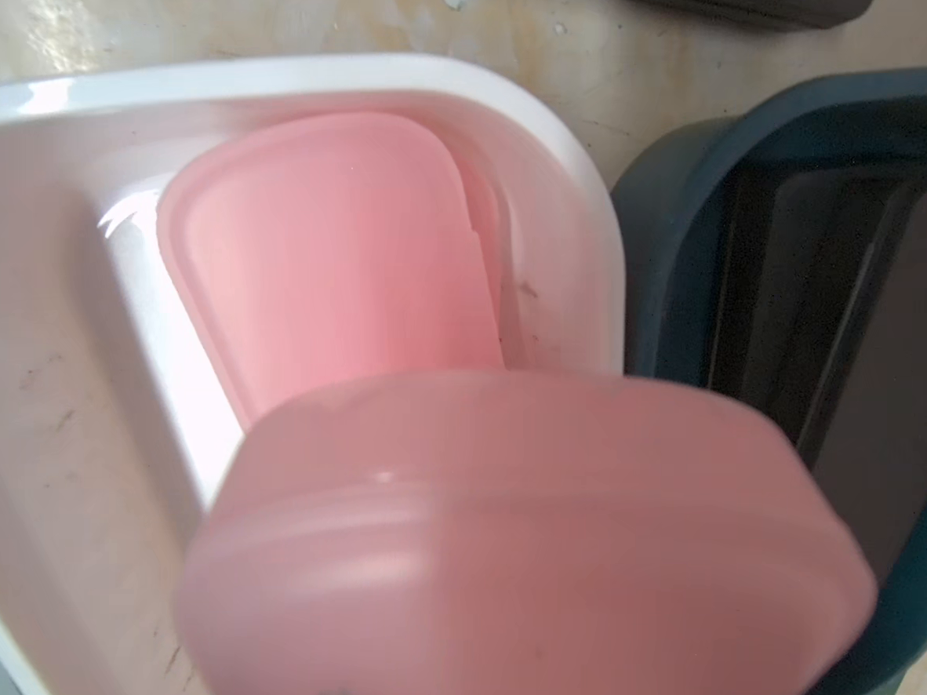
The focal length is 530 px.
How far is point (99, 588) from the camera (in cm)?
15.8
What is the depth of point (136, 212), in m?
0.151
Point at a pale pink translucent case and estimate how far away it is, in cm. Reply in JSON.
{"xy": [321, 245], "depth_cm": 12.9}
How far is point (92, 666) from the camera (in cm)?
15.0
